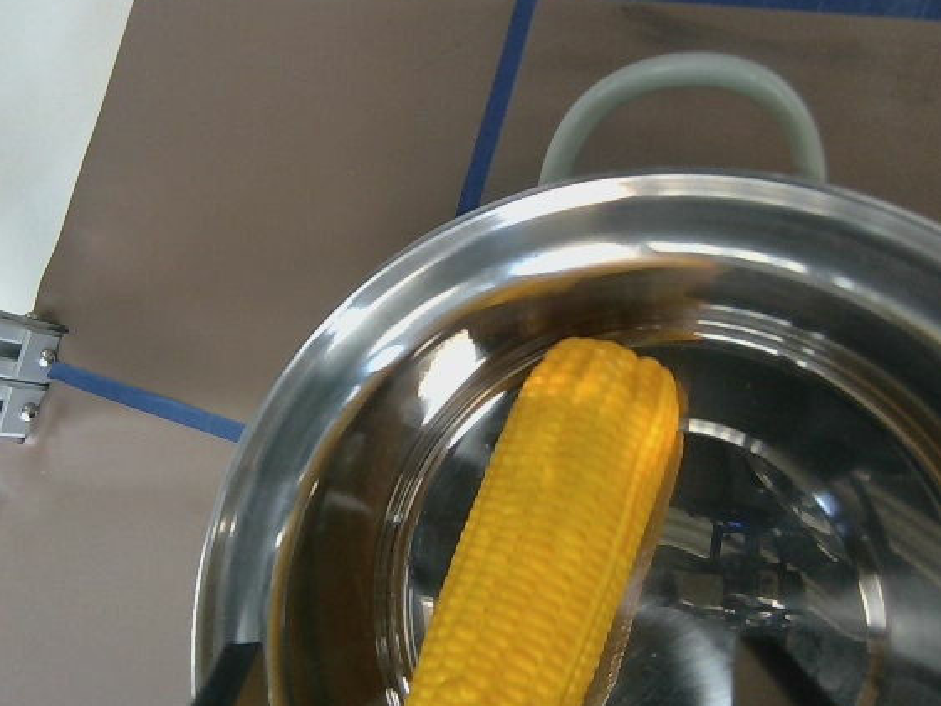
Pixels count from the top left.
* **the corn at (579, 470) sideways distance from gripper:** 3 centimetres right.
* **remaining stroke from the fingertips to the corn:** 7 centimetres.
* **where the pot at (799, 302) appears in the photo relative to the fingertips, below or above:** Above.
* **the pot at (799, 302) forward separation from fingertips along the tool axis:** 5 centimetres.
